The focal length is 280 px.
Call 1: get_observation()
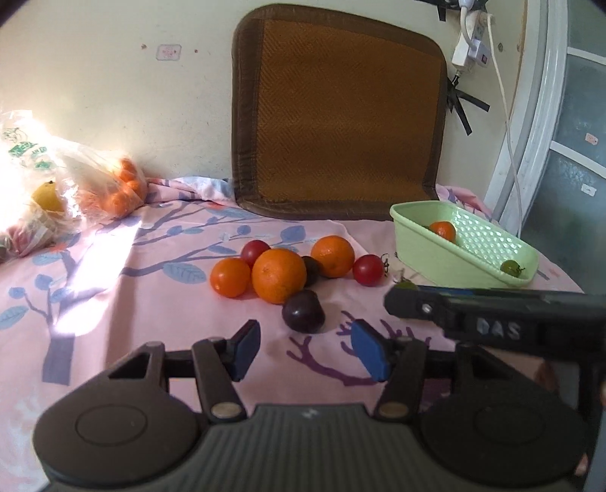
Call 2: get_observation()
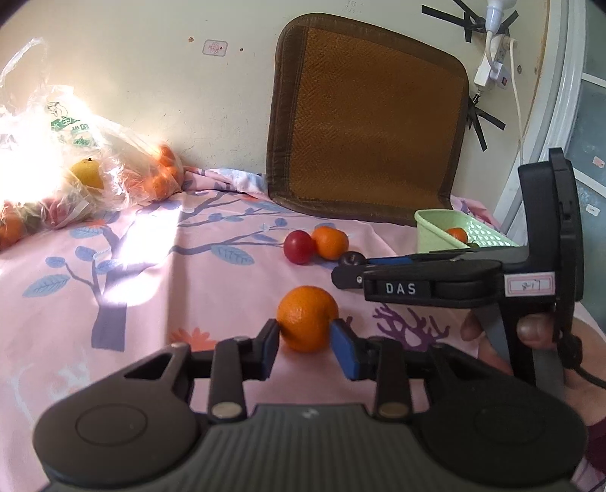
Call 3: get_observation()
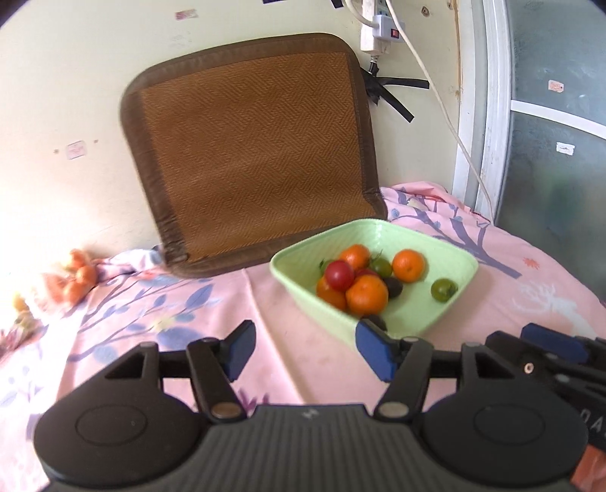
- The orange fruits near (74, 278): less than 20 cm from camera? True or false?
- false
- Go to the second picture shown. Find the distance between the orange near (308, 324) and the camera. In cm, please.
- about 14.7 cm
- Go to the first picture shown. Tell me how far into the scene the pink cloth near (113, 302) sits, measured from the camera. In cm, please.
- about 16.3 cm
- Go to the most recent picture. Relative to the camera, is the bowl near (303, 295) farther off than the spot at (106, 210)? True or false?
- false
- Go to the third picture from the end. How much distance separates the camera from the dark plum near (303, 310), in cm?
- about 17.7 cm
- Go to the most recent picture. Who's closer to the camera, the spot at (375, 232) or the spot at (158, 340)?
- the spot at (158, 340)
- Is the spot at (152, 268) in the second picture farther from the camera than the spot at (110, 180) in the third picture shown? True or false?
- false
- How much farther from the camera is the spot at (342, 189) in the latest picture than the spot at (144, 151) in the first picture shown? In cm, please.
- 14.5 cm
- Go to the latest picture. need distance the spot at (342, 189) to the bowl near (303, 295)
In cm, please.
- about 29.7 cm
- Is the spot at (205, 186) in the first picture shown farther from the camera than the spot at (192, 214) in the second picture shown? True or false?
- true
